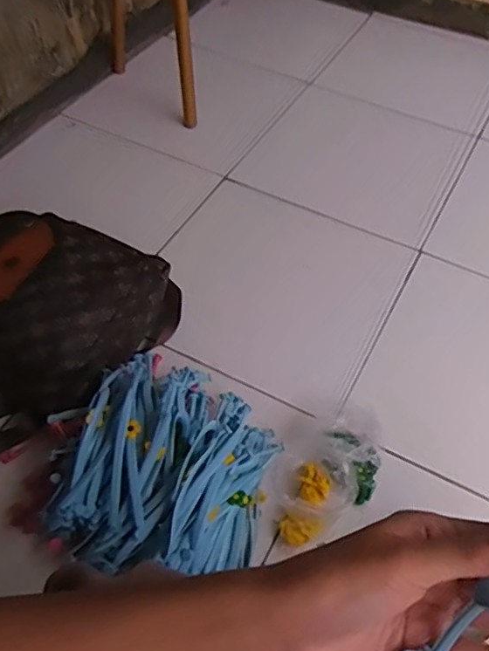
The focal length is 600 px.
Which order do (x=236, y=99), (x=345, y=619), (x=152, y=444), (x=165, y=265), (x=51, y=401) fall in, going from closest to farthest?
1. (x=345, y=619)
2. (x=152, y=444)
3. (x=51, y=401)
4. (x=165, y=265)
5. (x=236, y=99)

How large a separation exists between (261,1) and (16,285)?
1124mm

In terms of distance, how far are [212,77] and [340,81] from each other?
0.287m

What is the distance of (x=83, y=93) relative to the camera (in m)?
1.223

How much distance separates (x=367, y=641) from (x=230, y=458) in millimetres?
434

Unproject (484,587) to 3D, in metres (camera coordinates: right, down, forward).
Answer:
(0.102, 0.112, 0.253)

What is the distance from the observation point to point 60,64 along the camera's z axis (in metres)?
1.162

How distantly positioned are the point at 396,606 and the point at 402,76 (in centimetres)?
133.9

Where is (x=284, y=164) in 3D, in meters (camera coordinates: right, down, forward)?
(0.079, -0.318, 1.197)

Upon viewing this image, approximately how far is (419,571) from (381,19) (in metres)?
1.549

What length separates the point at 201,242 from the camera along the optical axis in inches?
43.63

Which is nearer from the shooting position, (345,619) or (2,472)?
(345,619)

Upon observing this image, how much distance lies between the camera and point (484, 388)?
0.964 meters

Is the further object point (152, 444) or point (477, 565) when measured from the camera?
point (152, 444)

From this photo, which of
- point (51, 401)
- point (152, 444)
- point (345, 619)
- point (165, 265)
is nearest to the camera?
point (345, 619)

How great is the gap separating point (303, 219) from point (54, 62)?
55.6cm

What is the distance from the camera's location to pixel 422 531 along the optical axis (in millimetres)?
263

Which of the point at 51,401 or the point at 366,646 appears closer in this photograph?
the point at 366,646

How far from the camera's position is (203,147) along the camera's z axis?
3.947ft

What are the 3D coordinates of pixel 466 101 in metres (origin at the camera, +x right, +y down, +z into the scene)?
(0.476, -0.478, 1.293)

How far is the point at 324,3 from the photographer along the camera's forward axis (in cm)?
154.4

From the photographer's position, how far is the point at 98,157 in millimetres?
1135

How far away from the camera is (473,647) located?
0.846 ft
